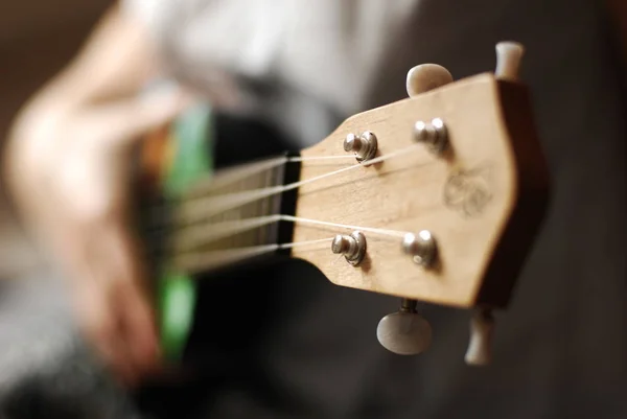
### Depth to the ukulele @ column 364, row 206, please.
0.321 meters.

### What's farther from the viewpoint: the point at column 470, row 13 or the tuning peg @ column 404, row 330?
The point at column 470, row 13.

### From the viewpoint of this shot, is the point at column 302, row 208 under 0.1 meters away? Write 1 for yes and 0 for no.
0

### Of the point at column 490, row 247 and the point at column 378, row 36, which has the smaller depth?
The point at column 490, row 247.

